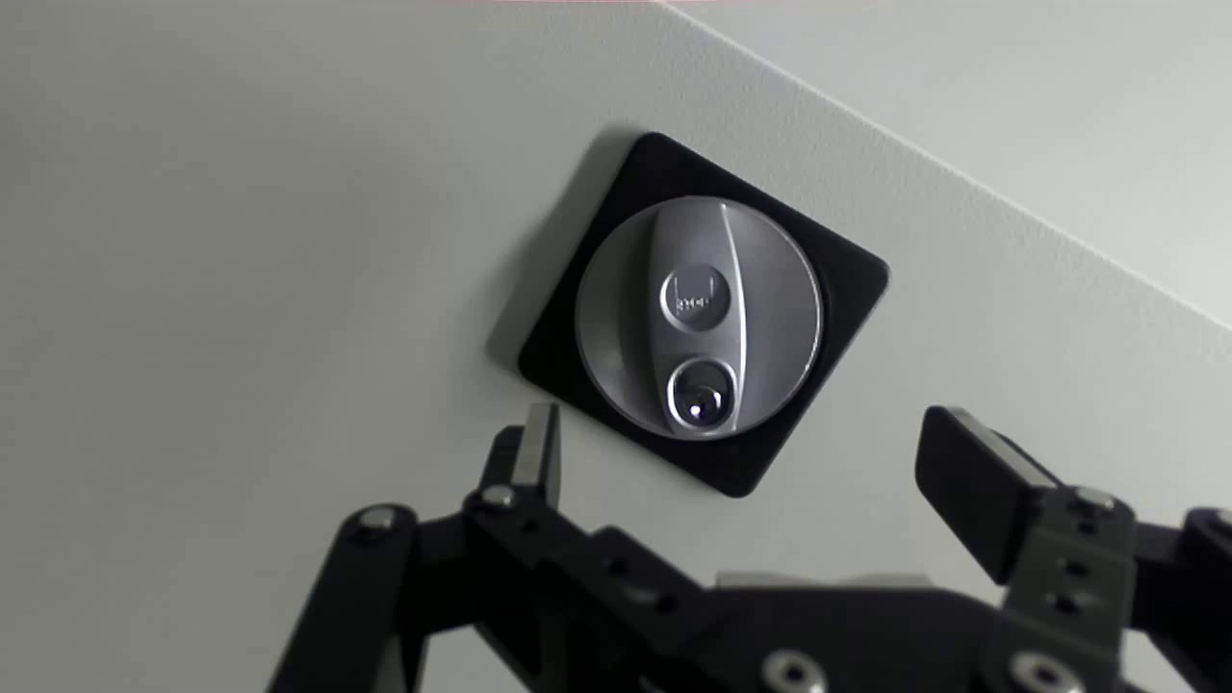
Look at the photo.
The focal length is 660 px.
The round knob near x=699, y=318 is approximately 83mm in width.
The black plate near x=664, y=164 and the lock near x=702, y=397 sit about 78mm from each other.
